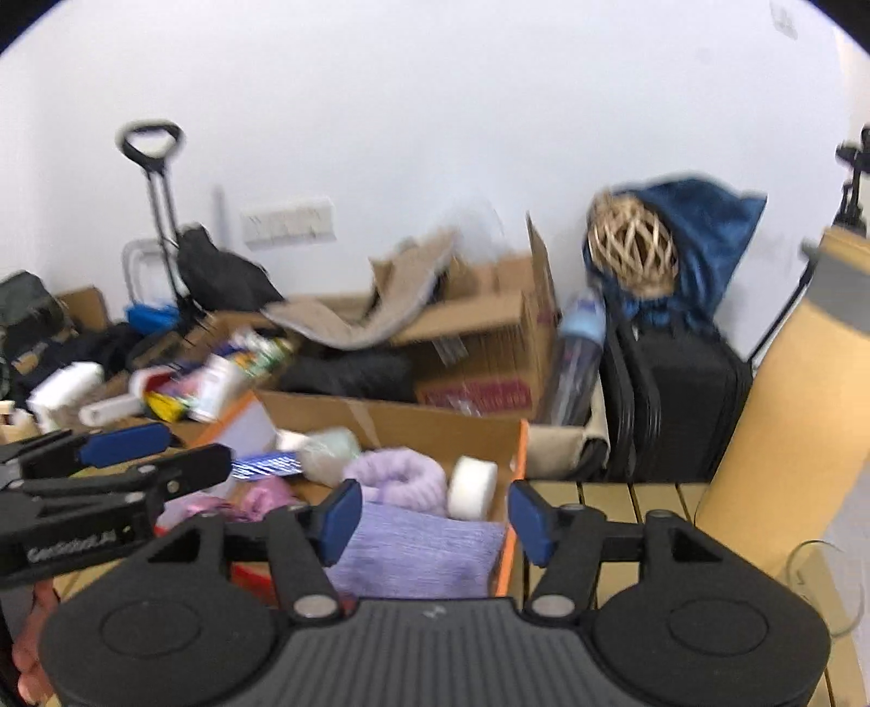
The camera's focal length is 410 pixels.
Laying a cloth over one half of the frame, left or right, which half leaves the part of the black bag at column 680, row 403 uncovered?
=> left
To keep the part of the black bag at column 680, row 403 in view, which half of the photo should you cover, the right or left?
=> left
